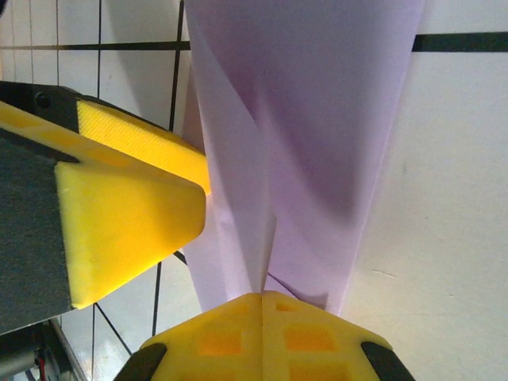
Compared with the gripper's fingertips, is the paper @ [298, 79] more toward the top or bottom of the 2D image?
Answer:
top
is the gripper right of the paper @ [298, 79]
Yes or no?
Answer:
no
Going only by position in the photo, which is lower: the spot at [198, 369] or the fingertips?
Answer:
the spot at [198, 369]
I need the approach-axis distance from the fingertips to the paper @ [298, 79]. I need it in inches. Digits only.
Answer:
1.5
